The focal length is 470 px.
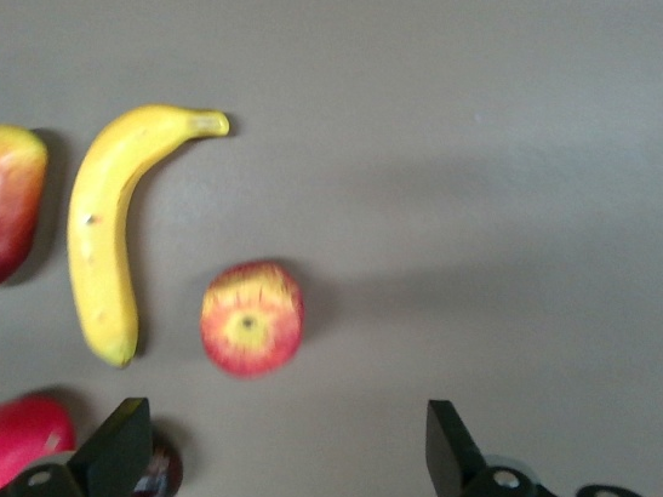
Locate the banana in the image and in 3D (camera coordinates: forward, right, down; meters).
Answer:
[114, 224], at (0.308, -0.145, -0.016)

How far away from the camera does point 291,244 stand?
0.34 metres

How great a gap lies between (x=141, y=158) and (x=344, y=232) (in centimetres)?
14.8

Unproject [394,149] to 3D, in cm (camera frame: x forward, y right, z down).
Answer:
(33.8, 4.5, -7.1)

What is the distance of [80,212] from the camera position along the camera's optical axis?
0.981 ft

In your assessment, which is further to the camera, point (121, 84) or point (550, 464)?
point (550, 464)

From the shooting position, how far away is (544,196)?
344 mm

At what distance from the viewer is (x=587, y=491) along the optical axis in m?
0.10

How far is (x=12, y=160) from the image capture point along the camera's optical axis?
0.29 meters

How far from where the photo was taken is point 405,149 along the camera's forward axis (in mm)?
338

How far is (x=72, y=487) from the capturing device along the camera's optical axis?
3.91 inches

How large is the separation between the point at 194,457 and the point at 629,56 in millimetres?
436

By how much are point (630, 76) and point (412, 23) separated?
0.524 ft

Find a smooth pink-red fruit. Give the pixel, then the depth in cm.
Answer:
[0, 446], 29.4 cm

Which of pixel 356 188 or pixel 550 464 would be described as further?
pixel 550 464

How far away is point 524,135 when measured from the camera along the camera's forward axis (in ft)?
1.11

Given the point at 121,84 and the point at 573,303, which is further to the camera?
the point at 573,303

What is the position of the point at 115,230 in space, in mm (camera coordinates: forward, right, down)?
(311, -145, -12)

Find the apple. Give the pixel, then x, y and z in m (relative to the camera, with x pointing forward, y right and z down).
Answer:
(250, 316), at (0.287, -0.050, 0.042)

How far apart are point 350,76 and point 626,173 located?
0.692 ft
